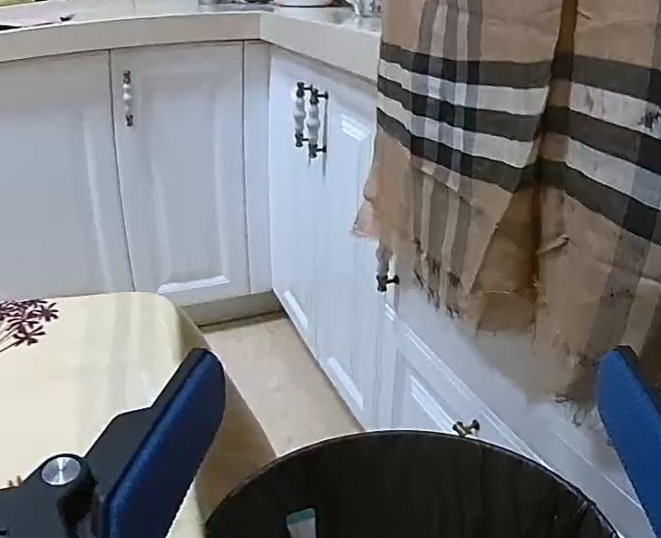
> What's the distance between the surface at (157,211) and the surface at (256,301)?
362 millimetres
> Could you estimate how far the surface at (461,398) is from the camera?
677 millimetres
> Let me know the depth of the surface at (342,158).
879 millimetres
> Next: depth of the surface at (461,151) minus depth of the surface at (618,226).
154 millimetres
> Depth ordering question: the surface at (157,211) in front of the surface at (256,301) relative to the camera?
yes
